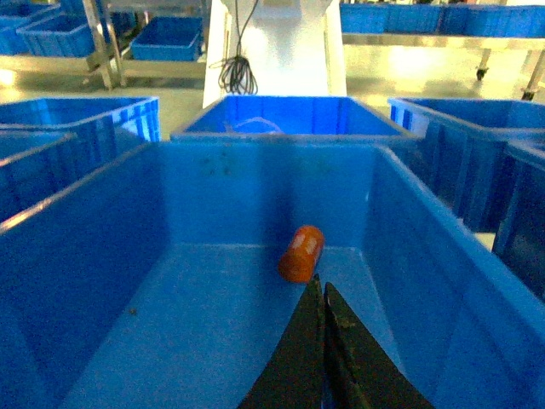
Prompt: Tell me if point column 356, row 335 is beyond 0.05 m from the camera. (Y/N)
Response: Y.

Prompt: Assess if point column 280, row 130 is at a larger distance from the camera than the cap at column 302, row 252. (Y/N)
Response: Y.

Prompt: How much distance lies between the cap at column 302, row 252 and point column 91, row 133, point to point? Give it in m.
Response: 0.431 m.

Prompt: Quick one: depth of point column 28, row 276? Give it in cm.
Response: 24.5 cm.

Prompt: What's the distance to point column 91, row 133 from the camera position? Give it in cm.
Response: 58.3 cm.

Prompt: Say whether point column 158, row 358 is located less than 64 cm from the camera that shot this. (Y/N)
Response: Y.

